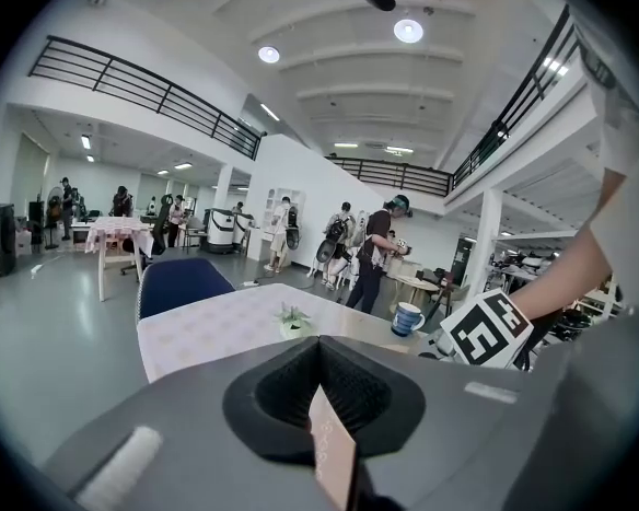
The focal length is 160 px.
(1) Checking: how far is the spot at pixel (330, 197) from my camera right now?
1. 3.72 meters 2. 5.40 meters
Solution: 1
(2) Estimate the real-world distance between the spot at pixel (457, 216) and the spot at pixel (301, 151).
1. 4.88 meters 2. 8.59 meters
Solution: 1
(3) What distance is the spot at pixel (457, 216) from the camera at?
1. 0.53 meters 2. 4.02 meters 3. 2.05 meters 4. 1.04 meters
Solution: 2
